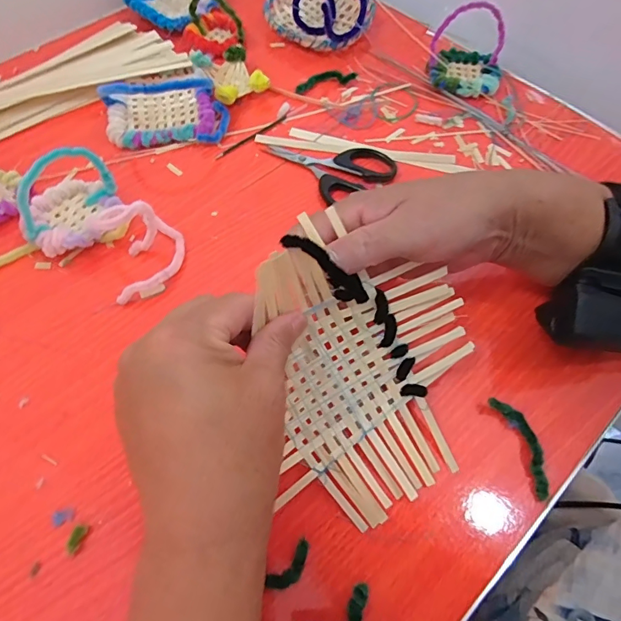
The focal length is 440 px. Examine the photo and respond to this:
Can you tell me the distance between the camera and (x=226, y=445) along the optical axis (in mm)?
164

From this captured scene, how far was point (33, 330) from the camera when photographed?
0.295 metres

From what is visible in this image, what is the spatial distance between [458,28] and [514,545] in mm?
490

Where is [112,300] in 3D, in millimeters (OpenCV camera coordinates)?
(-142, -7, 307)

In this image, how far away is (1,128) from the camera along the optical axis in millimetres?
382

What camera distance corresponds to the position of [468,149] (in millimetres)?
390

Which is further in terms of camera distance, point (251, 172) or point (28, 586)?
point (251, 172)

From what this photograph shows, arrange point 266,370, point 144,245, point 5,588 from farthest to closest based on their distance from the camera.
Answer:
1. point 144,245
2. point 5,588
3. point 266,370

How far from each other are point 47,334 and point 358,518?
23.6cm

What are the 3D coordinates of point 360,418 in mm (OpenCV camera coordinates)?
(30, 65, 265)

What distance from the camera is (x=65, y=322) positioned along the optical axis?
0.982 ft

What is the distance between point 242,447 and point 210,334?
1.93 inches

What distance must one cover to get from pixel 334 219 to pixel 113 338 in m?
0.171

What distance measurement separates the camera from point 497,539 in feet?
0.816

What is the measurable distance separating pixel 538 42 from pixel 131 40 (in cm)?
38.9

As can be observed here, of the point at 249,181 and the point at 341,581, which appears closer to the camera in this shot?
the point at 341,581

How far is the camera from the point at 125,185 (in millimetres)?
356

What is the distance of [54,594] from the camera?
22.4 cm

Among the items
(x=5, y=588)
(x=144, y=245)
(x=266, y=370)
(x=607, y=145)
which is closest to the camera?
(x=266, y=370)

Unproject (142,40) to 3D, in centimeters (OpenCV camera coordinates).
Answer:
(-17.1, -27.5, 44.1)

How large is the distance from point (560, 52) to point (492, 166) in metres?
0.113

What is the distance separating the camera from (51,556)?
0.232 m

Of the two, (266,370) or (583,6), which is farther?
(583,6)
